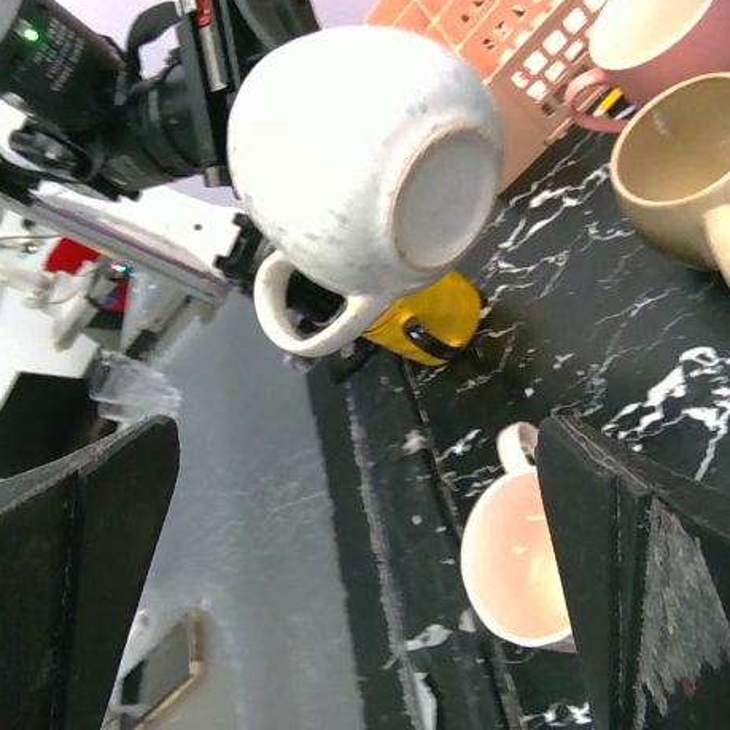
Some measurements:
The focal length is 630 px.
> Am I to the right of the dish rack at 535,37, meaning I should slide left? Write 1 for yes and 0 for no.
0
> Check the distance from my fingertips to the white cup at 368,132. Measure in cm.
approximately 9.4 cm
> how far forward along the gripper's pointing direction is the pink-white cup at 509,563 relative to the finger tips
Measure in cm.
approximately 4.7 cm
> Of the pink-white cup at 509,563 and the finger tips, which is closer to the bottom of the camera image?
the pink-white cup at 509,563
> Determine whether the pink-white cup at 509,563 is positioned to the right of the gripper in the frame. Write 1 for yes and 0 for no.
1
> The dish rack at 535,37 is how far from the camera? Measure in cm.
approximately 48.7 cm
